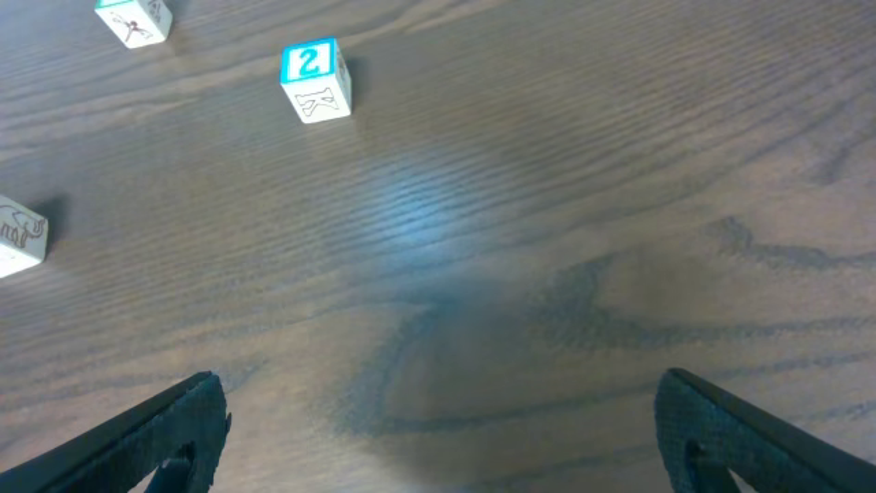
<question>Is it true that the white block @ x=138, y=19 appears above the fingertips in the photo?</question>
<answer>yes</answer>
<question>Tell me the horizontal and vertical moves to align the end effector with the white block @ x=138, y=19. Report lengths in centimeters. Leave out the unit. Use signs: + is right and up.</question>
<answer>-19.9, 8.6</answer>
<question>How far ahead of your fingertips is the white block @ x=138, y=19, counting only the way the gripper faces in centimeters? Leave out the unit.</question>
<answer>25.7</answer>
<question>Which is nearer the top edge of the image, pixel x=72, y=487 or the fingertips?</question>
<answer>the fingertips</answer>
